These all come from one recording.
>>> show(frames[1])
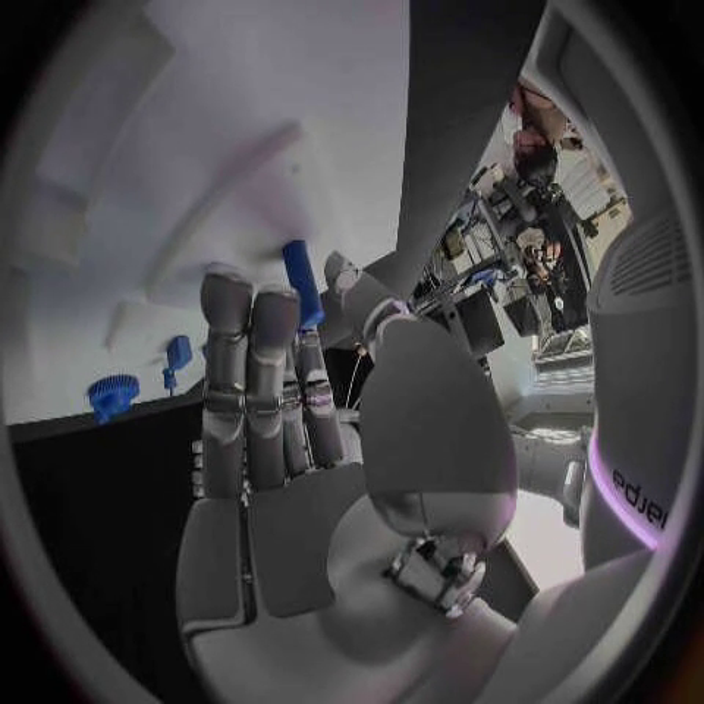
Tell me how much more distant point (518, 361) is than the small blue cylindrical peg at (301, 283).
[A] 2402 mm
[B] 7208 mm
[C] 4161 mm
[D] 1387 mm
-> [A] 2402 mm
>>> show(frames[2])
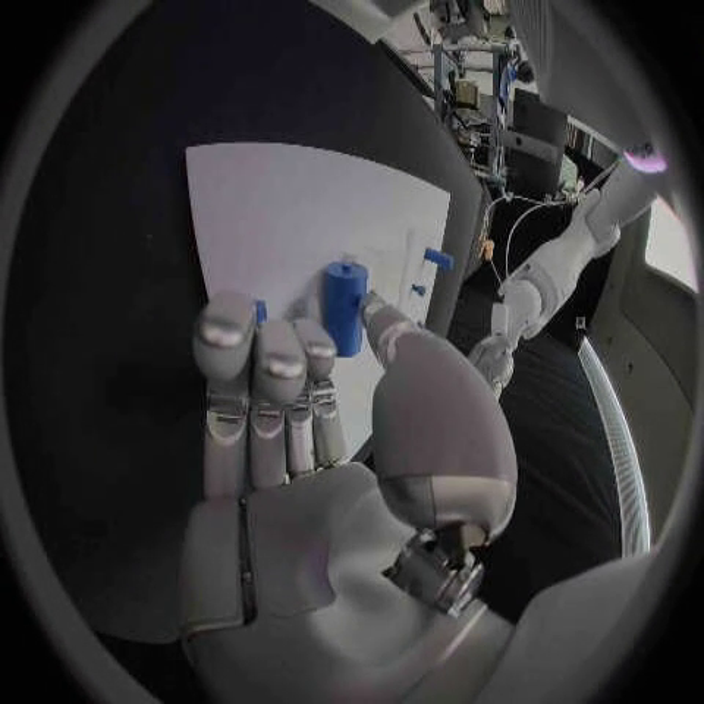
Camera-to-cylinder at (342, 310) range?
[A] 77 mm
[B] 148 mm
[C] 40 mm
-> [B] 148 mm
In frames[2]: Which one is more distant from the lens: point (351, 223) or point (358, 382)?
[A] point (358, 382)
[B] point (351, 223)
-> [A] point (358, 382)
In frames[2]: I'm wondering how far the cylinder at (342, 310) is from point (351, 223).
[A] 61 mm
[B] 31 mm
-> [A] 61 mm
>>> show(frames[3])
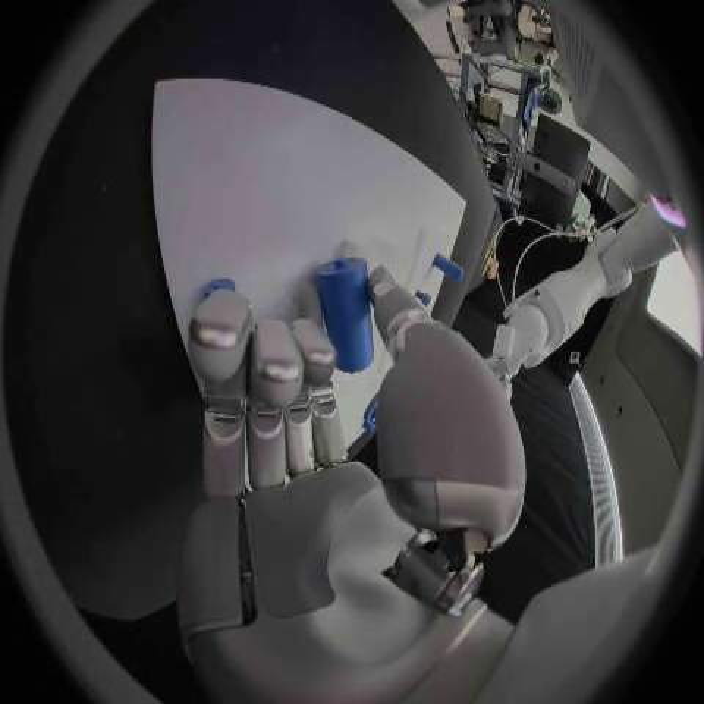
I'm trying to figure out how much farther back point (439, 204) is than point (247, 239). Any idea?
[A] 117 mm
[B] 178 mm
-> [A] 117 mm
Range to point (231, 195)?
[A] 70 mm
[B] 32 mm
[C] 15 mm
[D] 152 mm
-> [A] 70 mm
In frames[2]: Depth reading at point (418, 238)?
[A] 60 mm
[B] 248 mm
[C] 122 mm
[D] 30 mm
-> [B] 248 mm
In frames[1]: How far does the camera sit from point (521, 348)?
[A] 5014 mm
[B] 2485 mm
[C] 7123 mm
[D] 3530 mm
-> [B] 2485 mm
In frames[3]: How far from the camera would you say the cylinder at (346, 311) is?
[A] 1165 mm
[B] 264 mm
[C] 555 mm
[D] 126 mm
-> [D] 126 mm
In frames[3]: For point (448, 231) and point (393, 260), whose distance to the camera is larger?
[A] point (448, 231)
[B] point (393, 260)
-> [A] point (448, 231)
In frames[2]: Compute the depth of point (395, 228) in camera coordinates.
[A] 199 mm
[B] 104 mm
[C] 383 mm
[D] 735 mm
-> [A] 199 mm
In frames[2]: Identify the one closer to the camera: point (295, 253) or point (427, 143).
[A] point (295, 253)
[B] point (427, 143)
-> [A] point (295, 253)
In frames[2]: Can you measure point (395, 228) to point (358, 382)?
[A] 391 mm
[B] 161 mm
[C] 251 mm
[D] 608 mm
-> [B] 161 mm
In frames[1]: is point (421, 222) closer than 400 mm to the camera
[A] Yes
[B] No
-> [A] Yes
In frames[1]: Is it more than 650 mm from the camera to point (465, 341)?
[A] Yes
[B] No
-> [A] Yes
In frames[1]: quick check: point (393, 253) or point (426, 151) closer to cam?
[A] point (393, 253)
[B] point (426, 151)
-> [B] point (426, 151)
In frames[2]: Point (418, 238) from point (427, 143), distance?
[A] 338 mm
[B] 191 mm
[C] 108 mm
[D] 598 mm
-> [C] 108 mm
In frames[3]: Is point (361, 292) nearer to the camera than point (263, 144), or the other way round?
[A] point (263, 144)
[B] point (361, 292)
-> [A] point (263, 144)
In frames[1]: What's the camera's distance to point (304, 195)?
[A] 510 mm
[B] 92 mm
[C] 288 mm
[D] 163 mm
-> [B] 92 mm
